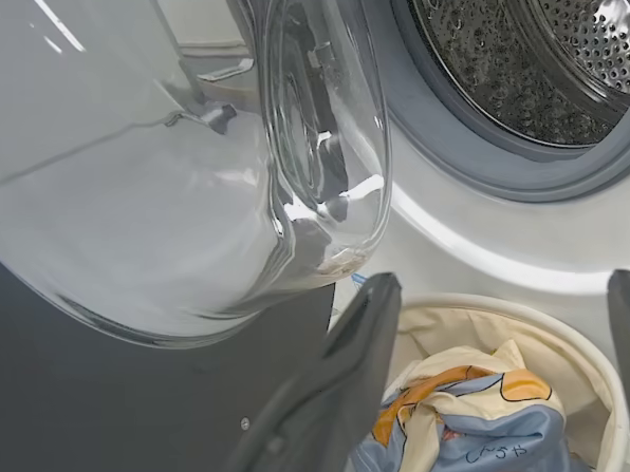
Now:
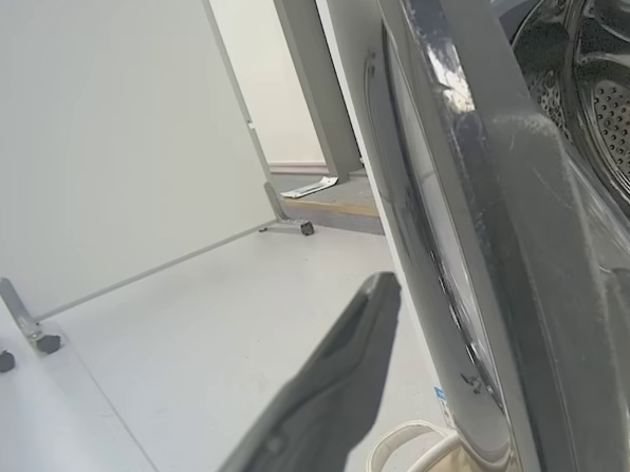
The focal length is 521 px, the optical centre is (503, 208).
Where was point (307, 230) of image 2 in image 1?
[233, 118]
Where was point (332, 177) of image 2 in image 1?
[259, 61]
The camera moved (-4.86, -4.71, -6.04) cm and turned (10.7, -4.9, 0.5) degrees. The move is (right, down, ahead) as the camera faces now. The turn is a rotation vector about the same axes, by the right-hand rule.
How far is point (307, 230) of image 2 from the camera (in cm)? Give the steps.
Match in image 1: (233, 118)
Lens distortion: small
Without the rotation = (233, 118) rotated by (-10.7, 4.9, -0.5) degrees = (290, 220)
Disparity in x = 290 - 307 = -17 px
Pixels from centre = 290 - 503 = -213 px
Depth = (focal length * move right - pixels from centre * move ahead) / disparity = (521 * (-4.86) - (-213) * (-6.04)) / (-17) = (-2532.06 - 1286.52) / (-17) = -3818.58 / (-17) = 224.6 cm
